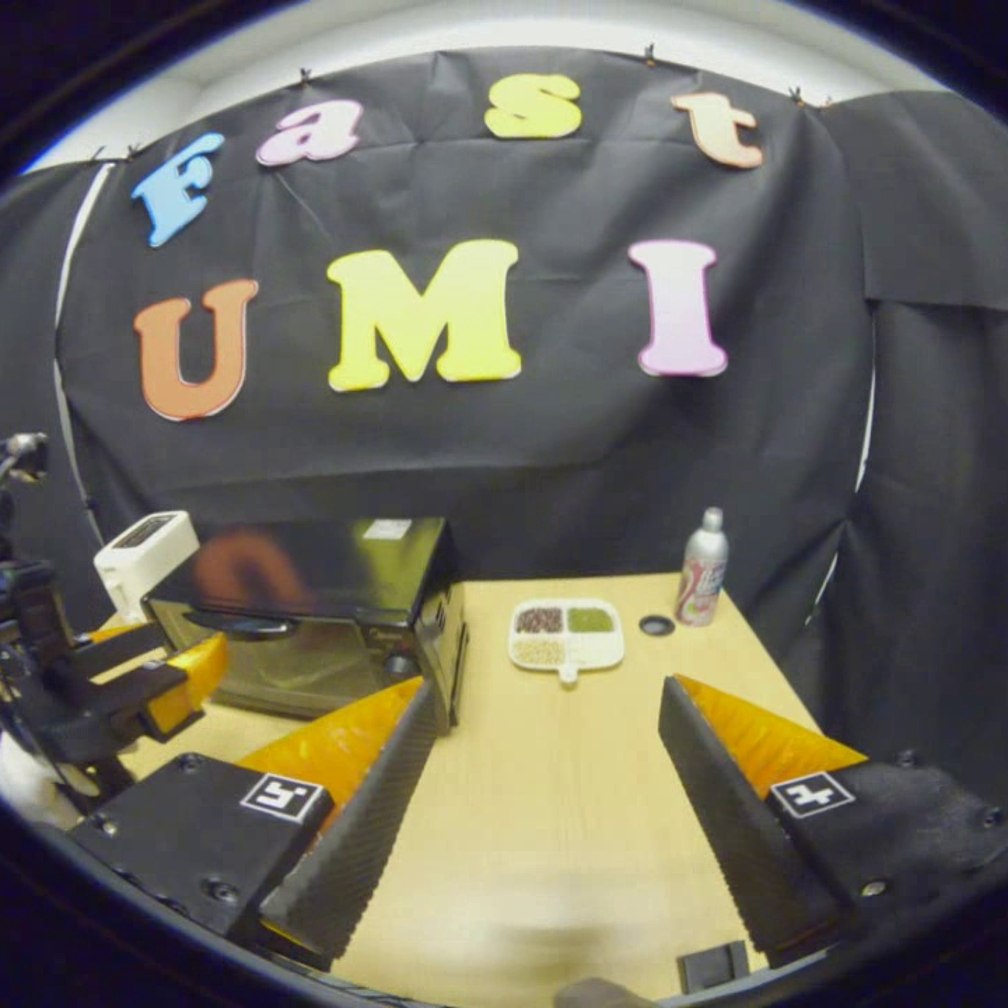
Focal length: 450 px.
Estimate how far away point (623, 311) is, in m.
0.683
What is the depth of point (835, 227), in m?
0.578
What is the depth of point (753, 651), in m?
0.547
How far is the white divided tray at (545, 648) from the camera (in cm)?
61.0
